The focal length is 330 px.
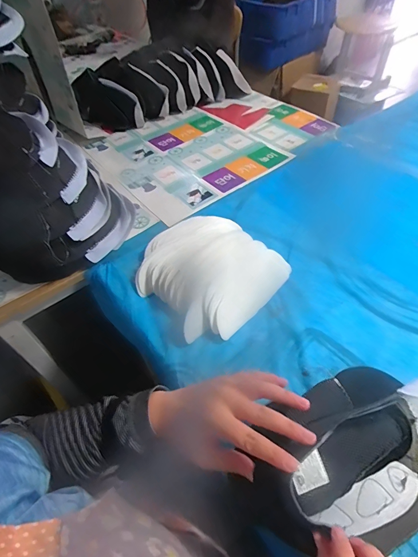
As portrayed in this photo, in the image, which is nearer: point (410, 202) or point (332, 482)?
point (332, 482)

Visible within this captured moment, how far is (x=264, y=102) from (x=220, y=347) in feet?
3.146

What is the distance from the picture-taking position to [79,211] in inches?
23.09

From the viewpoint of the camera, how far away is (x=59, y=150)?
56.3cm

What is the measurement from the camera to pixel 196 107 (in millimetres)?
1102

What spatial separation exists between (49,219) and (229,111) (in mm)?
844

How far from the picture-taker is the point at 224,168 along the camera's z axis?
2.806 feet

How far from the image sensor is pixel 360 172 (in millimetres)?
790

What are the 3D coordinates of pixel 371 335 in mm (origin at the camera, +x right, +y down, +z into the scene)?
(260, 92, 534)

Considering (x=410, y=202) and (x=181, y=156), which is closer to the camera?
(x=410, y=202)

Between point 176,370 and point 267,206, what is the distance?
1.393 feet

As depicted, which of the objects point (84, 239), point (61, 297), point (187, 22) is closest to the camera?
point (84, 239)

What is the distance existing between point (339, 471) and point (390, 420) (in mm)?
95

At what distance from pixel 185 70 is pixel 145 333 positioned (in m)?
0.878

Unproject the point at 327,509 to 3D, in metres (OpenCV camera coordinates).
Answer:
(0.127, 0.247, 0.357)

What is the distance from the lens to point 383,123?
0.984 metres

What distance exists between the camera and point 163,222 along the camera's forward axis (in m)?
0.740

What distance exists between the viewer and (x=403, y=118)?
99.2cm

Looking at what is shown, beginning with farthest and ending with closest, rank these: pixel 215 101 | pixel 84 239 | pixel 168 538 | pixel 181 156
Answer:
pixel 215 101 > pixel 181 156 > pixel 84 239 > pixel 168 538

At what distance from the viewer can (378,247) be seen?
2.096 ft

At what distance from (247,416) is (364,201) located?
0.574 m

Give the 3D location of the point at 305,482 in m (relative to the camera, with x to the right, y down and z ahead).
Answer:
(0.104, 0.221, 0.361)

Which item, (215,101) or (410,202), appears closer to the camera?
(410,202)
